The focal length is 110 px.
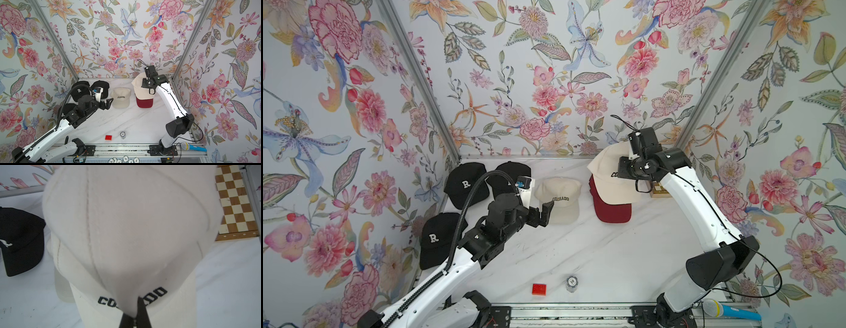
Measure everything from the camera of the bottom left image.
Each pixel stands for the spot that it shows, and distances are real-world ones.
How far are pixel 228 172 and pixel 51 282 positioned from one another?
682mm

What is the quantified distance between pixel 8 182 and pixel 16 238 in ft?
0.918

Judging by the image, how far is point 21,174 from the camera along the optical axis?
0.452 m

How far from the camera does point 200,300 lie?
33.4 cm

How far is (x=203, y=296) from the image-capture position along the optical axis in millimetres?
334

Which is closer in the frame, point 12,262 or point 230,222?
point 230,222

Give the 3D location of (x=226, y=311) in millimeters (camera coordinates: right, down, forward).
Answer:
(270, 171, 320)

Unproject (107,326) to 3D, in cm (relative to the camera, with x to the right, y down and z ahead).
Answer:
(-3.1, 10.3, 16.4)

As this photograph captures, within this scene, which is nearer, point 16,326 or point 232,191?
point 232,191

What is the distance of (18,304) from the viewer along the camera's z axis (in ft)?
1.379

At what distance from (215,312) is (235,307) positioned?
54mm

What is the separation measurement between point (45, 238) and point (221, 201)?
24.12 inches

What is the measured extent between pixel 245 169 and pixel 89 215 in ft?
1.938

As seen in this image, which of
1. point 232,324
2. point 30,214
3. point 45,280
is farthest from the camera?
point 45,280

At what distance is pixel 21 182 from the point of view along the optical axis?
1.593 feet

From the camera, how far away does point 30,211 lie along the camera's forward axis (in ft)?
1.542

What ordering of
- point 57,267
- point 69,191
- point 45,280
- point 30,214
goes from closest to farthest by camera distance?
point 69,191, point 57,267, point 30,214, point 45,280

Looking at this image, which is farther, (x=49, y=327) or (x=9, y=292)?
(x=9, y=292)

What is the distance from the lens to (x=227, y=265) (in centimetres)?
33.5

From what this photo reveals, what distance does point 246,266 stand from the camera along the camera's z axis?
32.6cm

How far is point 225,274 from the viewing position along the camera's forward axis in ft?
1.092

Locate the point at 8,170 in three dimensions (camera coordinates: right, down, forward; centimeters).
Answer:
(-46.2, -26.9, 43.0)

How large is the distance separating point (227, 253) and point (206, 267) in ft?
0.248
